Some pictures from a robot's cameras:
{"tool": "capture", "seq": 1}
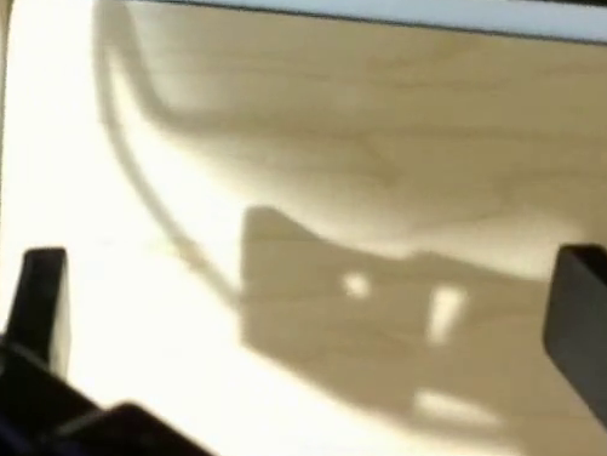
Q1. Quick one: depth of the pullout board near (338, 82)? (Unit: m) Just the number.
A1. 0.239

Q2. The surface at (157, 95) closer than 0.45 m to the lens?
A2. Yes.

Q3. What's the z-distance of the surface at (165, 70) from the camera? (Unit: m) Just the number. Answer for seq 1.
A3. 0.242

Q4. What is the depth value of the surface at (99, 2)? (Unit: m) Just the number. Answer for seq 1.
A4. 0.239

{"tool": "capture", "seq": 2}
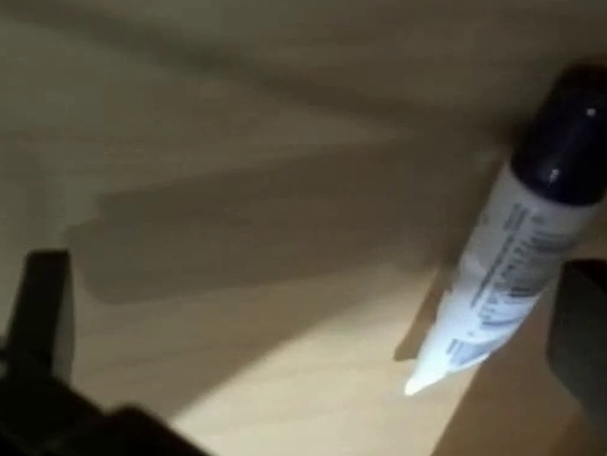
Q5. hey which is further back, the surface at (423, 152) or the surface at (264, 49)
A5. surface at (423, 152)

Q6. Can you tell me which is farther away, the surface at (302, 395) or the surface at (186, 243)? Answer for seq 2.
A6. surface at (302, 395)

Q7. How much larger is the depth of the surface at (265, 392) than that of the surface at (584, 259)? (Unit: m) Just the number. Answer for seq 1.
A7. 0.104

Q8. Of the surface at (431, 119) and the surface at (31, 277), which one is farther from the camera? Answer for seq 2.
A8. surface at (431, 119)

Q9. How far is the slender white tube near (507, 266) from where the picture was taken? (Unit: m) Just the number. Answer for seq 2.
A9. 0.186

